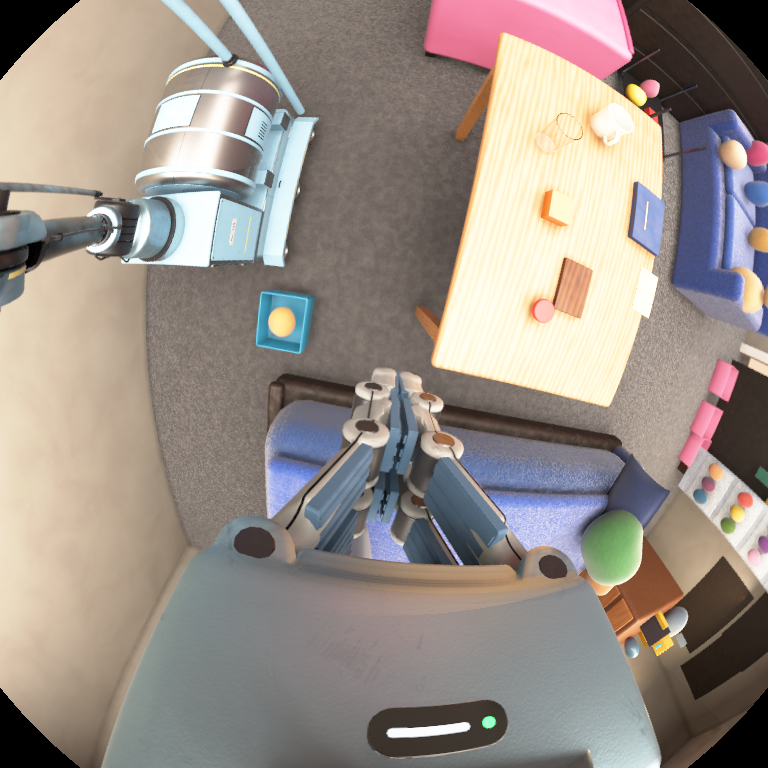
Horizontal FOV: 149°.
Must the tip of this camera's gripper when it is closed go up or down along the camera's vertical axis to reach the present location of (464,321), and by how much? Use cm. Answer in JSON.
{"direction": "up", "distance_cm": 16.1}

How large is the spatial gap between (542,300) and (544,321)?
0.160ft

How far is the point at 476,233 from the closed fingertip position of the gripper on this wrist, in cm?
57.4

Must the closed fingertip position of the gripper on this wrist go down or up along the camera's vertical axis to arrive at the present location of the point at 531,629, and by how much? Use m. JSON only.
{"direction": "down", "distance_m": 0.021}

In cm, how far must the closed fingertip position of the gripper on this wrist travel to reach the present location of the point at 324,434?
90.7

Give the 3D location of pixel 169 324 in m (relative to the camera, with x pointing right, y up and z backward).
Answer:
(-1.207, 0.335, -1.333)

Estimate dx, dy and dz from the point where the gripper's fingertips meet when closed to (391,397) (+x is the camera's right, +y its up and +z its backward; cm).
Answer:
(0.1, 1.5, 2.6)

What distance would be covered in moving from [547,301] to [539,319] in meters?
0.046

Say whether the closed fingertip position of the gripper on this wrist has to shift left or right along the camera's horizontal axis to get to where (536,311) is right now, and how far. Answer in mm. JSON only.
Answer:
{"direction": "right", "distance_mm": 339}

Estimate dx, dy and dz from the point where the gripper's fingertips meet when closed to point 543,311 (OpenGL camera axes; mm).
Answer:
(357, 184, -438)

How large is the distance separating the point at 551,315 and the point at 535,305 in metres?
0.049

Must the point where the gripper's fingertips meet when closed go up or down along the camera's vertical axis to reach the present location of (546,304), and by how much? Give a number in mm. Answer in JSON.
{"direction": "up", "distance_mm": 200}

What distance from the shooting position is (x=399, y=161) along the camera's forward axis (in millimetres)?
1067

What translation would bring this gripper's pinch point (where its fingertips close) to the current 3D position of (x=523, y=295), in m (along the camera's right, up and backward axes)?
(0.319, 0.225, -0.461)

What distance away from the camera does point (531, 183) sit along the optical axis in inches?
19.96

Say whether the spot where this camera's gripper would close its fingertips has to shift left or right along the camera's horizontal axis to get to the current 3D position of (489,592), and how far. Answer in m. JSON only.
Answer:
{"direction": "right", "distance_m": 0.017}

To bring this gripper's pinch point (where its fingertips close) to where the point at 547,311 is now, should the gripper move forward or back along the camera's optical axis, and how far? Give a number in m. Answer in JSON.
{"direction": "forward", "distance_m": 0.437}

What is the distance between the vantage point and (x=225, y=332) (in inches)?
53.53

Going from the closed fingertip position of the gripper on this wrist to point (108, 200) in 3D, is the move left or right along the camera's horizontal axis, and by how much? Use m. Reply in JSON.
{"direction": "left", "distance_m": 0.646}

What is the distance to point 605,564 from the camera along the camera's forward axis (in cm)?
79.7
